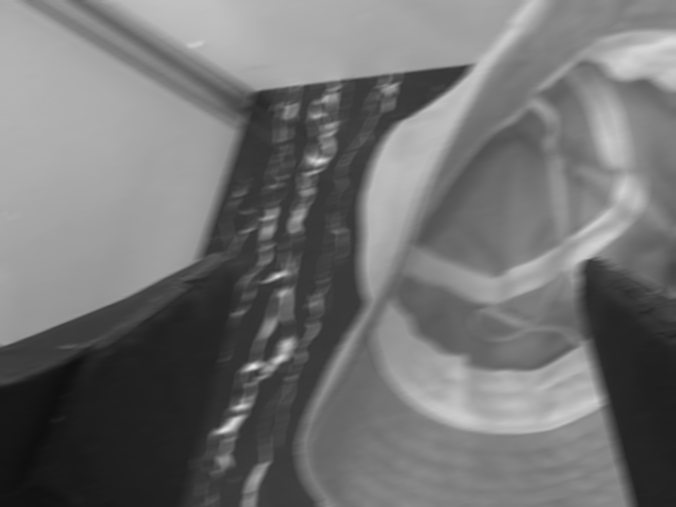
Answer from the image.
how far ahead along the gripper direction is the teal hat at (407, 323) 4.4 centimetres
